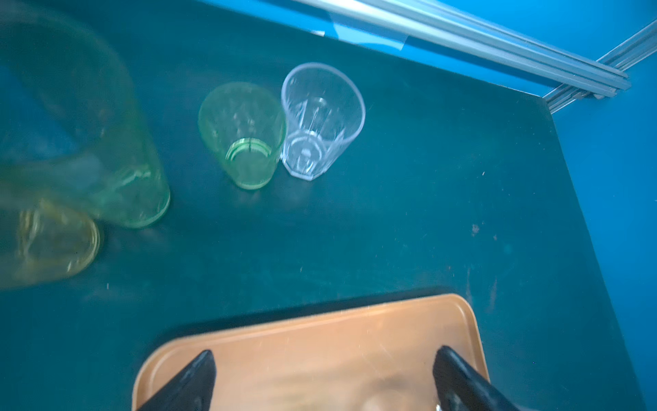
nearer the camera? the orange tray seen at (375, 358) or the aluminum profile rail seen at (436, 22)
The orange tray.
